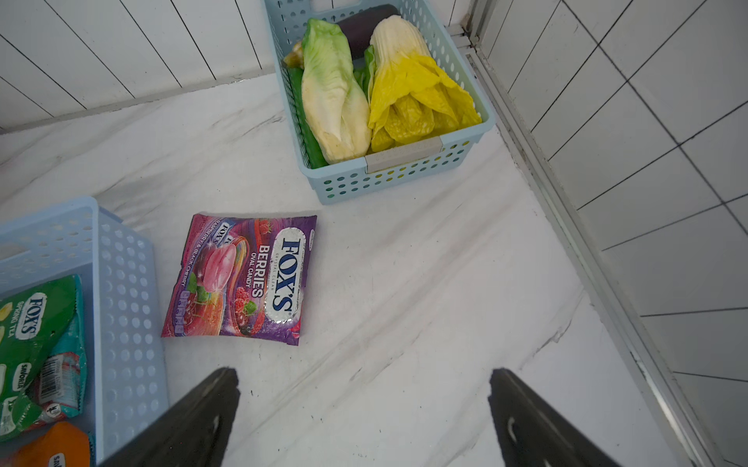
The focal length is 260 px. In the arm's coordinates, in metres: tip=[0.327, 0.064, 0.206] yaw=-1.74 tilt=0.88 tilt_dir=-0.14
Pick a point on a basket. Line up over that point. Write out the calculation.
Basket: pixel (71, 239)
Spot straight below the gripper: (369, 366)
Offset right in the picture ≈ -0.315 m
Offset up in the picture ≈ 0.112 m
Picture right, in the arm's axes = (cos(yaw), sin(yaw)) = (cos(-1.74), sin(-1.74)) = (-0.168, -0.986)
Picture up, in the arm's axes = (-sin(yaw), cos(yaw)) = (0.986, -0.168)
Move = offset right * picture right + offset up * picture up = -0.315 * (-0.168, -0.986) + 0.112 * (0.986, -0.168) = (0.163, 0.292) m
Goal = tip + move = (0.327, 0.064) + (0.163, 0.292) = (0.490, 0.356) m
Length of the move = sqrt(0.163^2 + 0.292^2) = 0.334 m
Lined up already (within 0.02 m)? 0.334 >= 0.02, so no
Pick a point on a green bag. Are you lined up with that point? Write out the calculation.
Green bag: pixel (58, 300)
Spot straight below the gripper: (369, 366)
Offset right in the picture ≈ -0.321 m
Offset up in the picture ≈ 0.055 m
Picture right, in the arm's axes = (cos(yaw), sin(yaw)) = (cos(-1.74), sin(-1.74)) = (-0.168, -0.986)
Picture up, in the arm's axes = (-sin(yaw), cos(yaw)) = (0.986, -0.168)
Move = offset right * picture right + offset up * picture up = -0.321 * (-0.168, -0.986) + 0.055 * (0.986, -0.168) = (0.108, 0.307) m
Goal = tip + move = (0.327, 0.064) + (0.108, 0.307) = (0.435, 0.371) m
Length of the move = sqrt(0.108^2 + 0.307^2) = 0.325 m
Lined up (within 0.02 m)? 0.325 >= 0.02, so no
